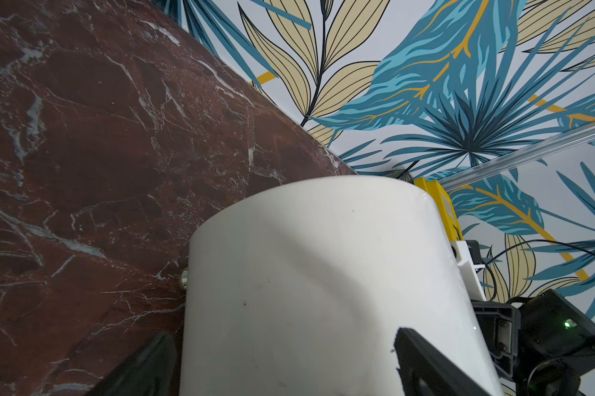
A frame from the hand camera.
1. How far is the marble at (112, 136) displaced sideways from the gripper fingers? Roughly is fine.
Left by 20 cm
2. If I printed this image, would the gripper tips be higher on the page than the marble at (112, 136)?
No
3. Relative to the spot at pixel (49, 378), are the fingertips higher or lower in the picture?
Higher
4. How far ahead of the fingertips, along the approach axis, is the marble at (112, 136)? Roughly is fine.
21 cm
